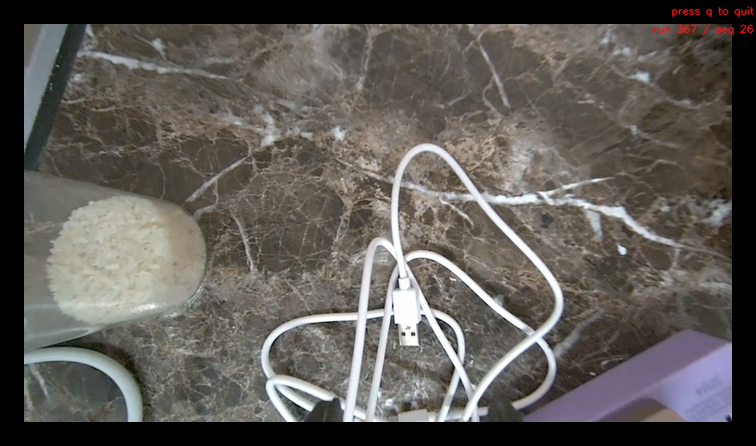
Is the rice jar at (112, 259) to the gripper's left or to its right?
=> Left.
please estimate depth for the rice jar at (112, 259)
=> 145 millimeters.
